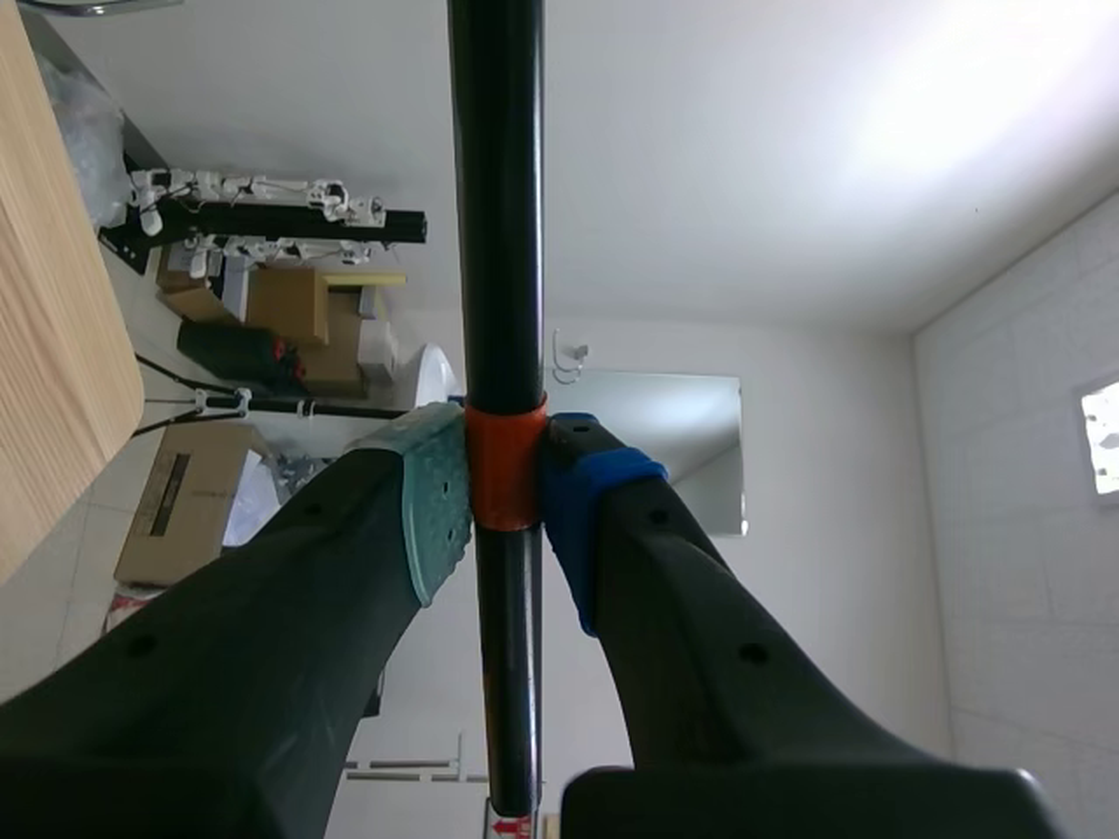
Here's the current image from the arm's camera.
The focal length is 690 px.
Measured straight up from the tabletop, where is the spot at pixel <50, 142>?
It's 0.0 centimetres up.

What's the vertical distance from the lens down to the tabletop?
It's 33.5 centimetres up.

